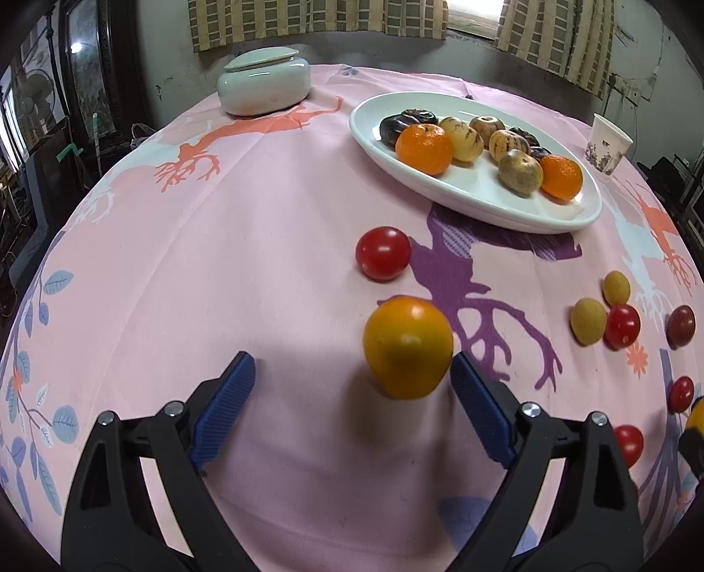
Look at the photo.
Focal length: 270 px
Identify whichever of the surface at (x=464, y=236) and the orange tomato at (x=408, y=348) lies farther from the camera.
surface at (x=464, y=236)
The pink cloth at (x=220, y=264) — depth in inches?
6.0
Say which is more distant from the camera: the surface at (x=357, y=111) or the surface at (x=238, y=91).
surface at (x=238, y=91)
